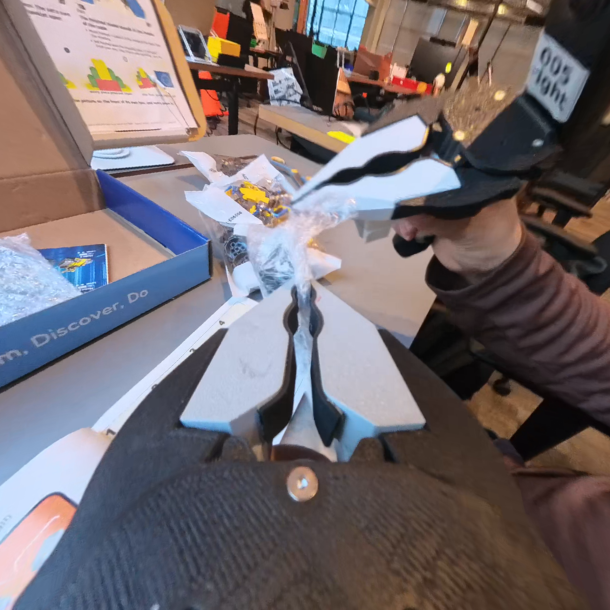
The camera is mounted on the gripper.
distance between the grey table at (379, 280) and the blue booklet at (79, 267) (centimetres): 40.8
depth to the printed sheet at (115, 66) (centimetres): 42.1
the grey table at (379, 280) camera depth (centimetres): 42.5
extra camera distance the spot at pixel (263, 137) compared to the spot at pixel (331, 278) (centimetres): 288.8
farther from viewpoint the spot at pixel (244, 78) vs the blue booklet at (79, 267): spot at pixel (244, 78)
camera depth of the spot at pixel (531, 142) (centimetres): 15.1
